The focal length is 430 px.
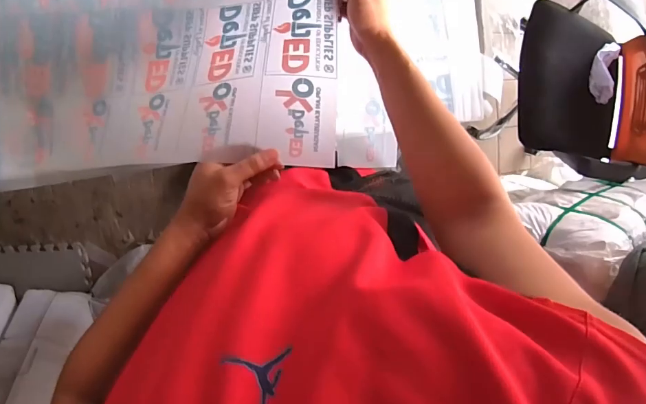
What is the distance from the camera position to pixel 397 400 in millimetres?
198

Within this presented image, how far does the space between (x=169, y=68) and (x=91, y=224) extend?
1.019 m

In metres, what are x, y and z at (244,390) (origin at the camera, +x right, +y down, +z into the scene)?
(-0.042, 0.113, 0.233)

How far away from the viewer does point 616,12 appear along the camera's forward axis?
1.916m

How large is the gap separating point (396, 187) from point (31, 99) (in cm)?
54.4

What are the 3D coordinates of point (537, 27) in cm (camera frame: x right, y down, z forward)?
(72.5, -52.9, 117.3)

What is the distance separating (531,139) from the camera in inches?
51.92

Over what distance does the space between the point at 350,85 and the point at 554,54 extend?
0.953 m

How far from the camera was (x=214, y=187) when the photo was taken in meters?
0.427

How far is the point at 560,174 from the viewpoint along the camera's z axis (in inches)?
62.18

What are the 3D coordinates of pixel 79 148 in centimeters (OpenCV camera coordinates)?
(-33.6, -7.1, 51.9)

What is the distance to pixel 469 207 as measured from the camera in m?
0.387

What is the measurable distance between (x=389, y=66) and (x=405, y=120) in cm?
6.8

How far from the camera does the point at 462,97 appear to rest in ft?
2.258

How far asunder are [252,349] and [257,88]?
1.018ft

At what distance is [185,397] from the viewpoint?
0.757 feet

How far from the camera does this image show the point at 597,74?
47.85 inches

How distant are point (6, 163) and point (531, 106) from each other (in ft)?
4.608
